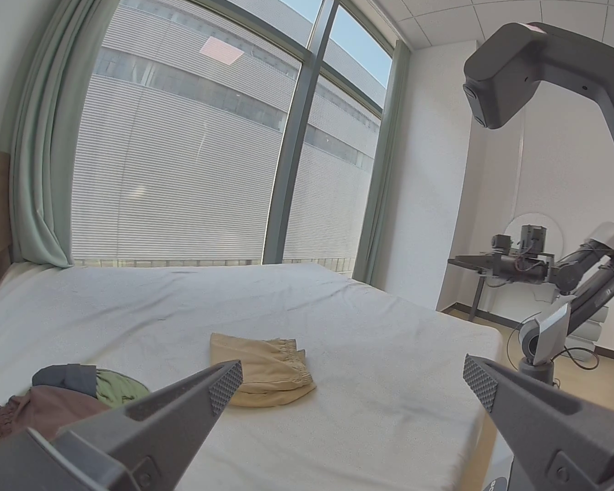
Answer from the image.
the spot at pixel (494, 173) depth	2.1 m
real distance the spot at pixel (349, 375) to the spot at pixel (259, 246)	1.3 m
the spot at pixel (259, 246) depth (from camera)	1.8 m
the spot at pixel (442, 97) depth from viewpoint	1.9 m
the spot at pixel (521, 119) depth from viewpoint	1.8 m
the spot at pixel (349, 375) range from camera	0.6 m
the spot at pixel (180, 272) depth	1.2 m
